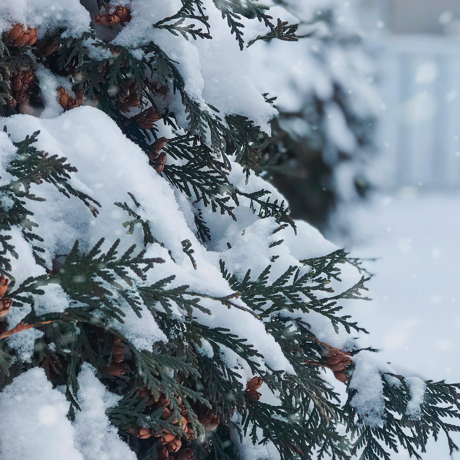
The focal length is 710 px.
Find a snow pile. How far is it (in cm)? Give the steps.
Location: (367, 390)
Opposite edges: (362, 351), (373, 426)
Apparent span = √((373 - 362)² + (426 - 351)²) = 76 px
Real span ≈ 4.2 cm
Depth = focal length · real span / apparent span = 710 · 4.2 / 76 = 39.2 cm
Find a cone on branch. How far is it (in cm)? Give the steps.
Location: (338, 362)
Opposite edges: (324, 344), (347, 381)
Apparent span = √((347 - 324)² + (381 - 344)²) = 44 px
Real span ≈ 2.5 cm
Depth = focal length · real span / apparent span = 710 · 2.5 / 44 = 40.3 cm
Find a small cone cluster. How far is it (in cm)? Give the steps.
Location: (21, 90)
Opposite edges: (21, 113), (22, 70)
Apparent span = √((22 - 21)² + (113 - 70)²) = 43 px
Real span ≈ 2.2 cm
Depth = focal length · real span / apparent span = 710 · 2.2 / 43 = 36.3 cm
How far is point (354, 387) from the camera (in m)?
0.400
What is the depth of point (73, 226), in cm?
35.2
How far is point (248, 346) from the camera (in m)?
0.351
